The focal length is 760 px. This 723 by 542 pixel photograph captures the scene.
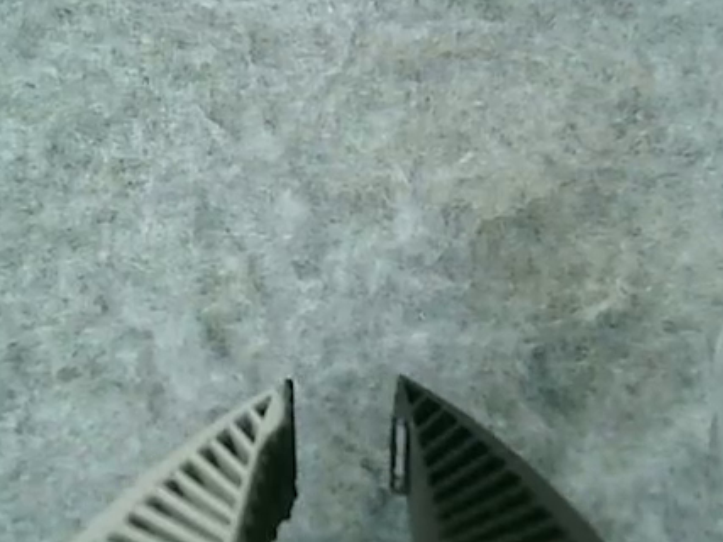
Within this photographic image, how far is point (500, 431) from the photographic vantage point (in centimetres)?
15.2

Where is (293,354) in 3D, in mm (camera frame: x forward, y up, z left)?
(156, -17, 14)

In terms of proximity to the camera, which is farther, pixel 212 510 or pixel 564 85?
pixel 564 85

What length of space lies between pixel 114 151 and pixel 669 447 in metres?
0.134

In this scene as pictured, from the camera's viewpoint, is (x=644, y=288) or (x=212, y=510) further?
(x=644, y=288)

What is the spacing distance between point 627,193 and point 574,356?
42 millimetres

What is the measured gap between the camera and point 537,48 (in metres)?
0.190

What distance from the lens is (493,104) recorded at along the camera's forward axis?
183 millimetres

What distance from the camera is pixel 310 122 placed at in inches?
7.00

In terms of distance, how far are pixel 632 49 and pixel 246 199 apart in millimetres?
102

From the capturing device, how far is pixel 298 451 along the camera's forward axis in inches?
5.83

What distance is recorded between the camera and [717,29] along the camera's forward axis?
19.5 centimetres

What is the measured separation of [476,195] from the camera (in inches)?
6.78

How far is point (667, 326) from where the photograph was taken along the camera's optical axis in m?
0.162

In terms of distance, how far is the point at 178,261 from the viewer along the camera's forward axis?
0.164m

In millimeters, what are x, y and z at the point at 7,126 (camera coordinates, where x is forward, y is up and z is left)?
(174, 32, 78)

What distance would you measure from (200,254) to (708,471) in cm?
11.4

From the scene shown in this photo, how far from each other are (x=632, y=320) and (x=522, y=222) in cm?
3.2

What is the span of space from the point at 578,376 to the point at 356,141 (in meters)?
0.073

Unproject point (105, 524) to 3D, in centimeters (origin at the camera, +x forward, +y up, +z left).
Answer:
(9.6, -3.2, 3.2)

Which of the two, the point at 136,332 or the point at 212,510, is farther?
the point at 136,332
